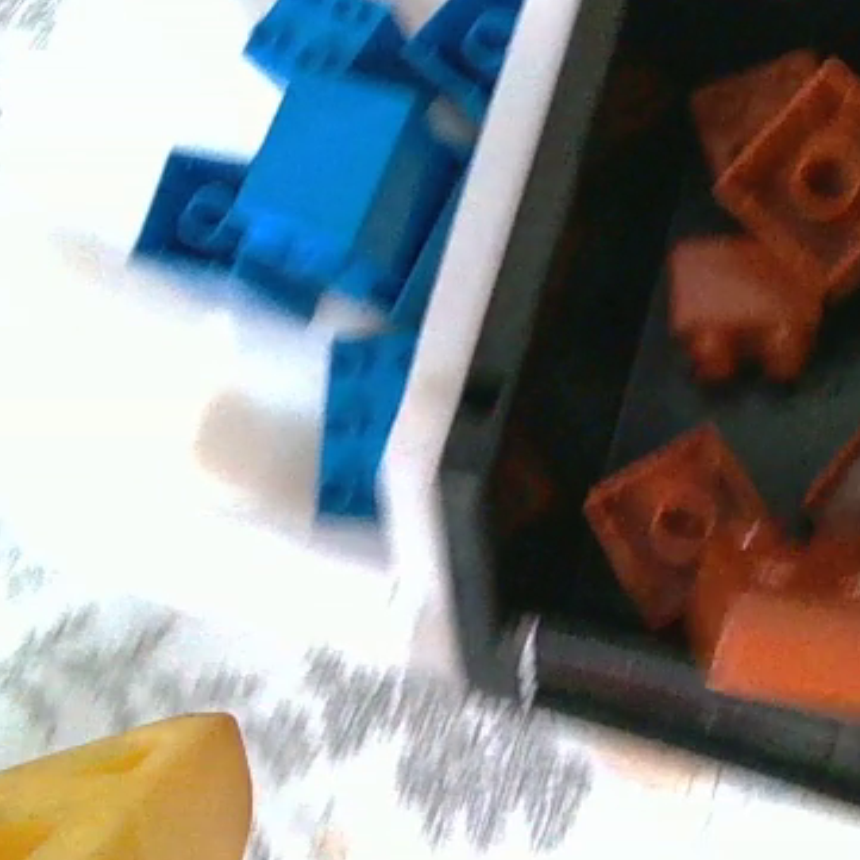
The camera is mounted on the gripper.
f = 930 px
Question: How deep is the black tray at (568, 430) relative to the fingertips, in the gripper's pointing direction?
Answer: 4.1 in

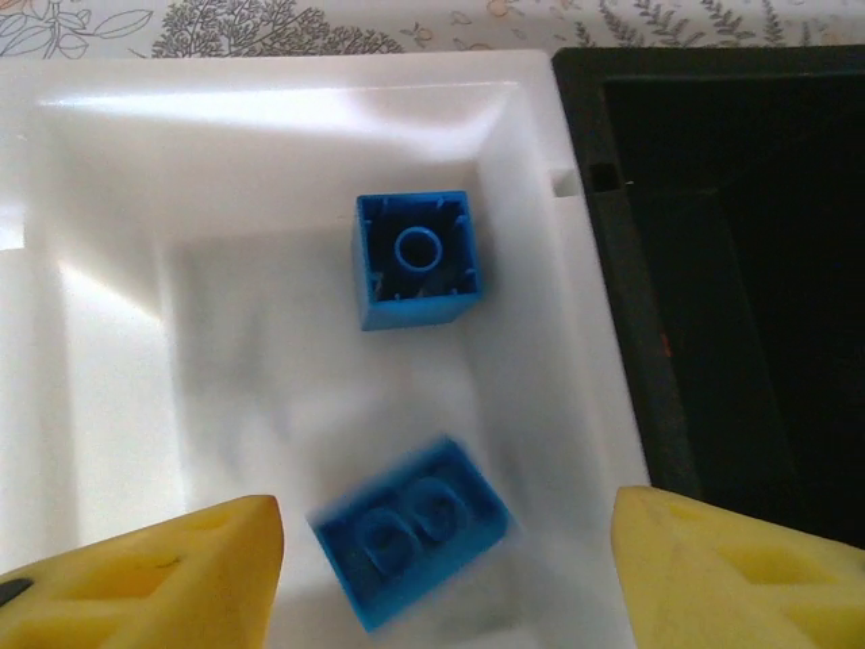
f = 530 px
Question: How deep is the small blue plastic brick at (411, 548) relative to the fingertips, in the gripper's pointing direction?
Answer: 1.4 in

